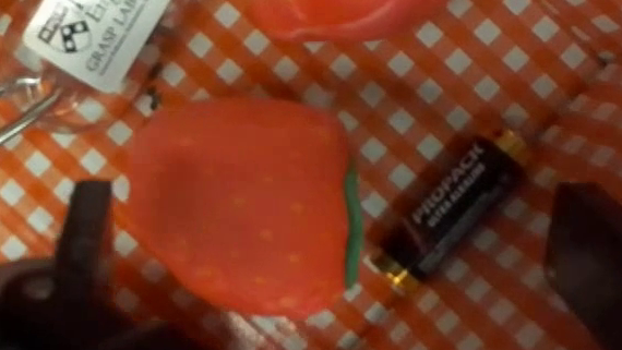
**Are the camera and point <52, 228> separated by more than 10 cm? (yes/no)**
Yes

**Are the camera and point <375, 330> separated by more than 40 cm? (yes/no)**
No

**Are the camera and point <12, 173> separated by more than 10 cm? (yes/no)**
Yes

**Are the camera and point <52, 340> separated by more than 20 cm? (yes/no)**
No

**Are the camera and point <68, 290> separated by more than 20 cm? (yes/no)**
No

